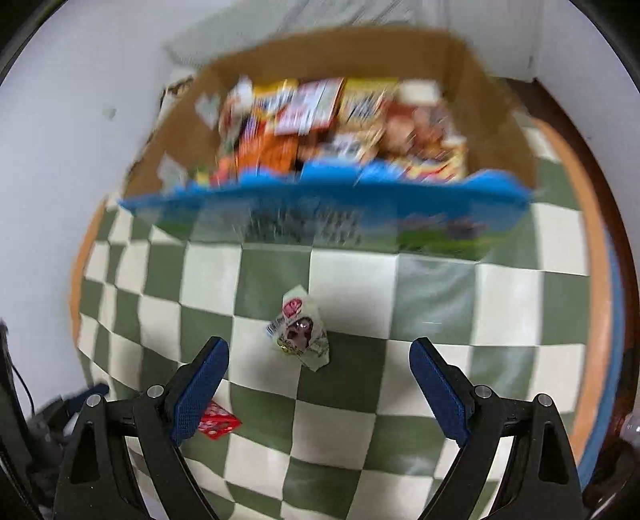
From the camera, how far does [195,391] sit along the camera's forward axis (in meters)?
0.08

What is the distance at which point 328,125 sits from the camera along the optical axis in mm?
190

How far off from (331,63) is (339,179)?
25.4 centimetres

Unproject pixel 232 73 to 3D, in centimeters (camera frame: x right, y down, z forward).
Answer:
(-12.4, -28.8, 26.0)

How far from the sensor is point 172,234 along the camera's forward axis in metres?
0.26

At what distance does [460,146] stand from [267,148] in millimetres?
182

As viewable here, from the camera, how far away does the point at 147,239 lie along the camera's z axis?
297 mm

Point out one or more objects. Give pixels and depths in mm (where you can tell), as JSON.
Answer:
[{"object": "cardboard box", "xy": [332, 52]}, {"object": "bench", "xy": [516, 304], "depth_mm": 176}, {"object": "pale snack packet", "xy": [301, 330], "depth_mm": 227}, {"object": "red snack packet", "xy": [218, 424], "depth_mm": 225}]

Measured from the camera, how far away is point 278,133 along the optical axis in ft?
0.69

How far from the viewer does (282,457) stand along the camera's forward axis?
0.696ft

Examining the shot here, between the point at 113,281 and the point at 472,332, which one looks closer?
the point at 472,332

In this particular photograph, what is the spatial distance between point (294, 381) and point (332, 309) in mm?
80

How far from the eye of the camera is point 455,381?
7.5 cm

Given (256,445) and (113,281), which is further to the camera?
(113,281)

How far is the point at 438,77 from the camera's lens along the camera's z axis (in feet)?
0.72

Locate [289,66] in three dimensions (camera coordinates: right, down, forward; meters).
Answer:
(-0.037, -0.278, 0.251)

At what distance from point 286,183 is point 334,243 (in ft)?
0.32
